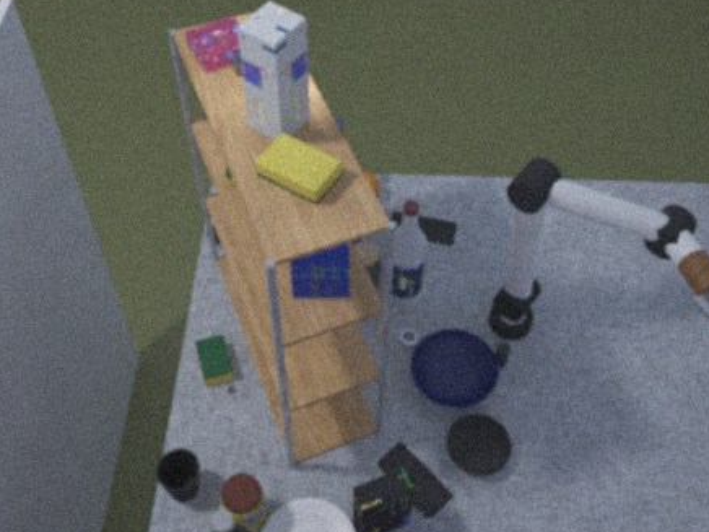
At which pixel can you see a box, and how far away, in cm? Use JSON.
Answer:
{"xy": [275, 70], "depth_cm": 116.7}

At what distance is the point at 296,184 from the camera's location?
3.959 ft

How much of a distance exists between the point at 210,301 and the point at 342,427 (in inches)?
15.85

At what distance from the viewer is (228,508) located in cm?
152.6

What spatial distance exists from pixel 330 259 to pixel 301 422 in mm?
528

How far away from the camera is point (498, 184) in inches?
82.14

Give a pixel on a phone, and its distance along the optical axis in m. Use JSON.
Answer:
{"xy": [423, 479], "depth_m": 1.661}

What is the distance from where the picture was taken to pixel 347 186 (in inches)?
48.75

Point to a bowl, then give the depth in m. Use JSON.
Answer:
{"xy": [478, 444], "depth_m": 1.703}

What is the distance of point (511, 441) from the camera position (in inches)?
67.39

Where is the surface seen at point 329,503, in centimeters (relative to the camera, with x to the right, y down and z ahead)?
(-4.4, 42.2, 162.6)

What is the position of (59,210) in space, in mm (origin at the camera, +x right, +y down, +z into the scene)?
(-685, -130, 2070)

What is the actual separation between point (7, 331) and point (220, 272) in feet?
1.433

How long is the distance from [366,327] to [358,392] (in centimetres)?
15.4

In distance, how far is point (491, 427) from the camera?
1713mm

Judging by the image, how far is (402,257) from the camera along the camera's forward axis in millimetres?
1735

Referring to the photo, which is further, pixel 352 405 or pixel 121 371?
pixel 121 371

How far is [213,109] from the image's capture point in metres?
1.324
